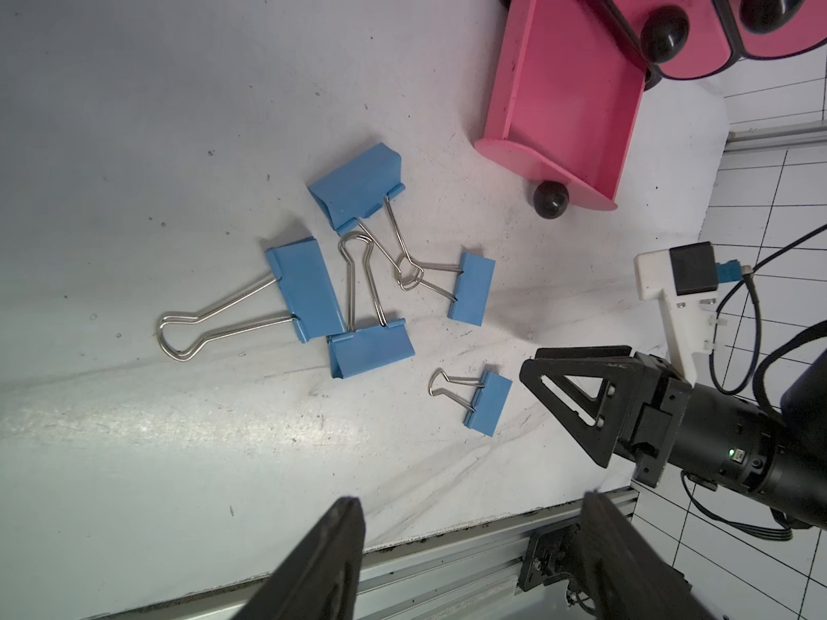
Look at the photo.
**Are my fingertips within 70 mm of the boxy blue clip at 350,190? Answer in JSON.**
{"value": false}

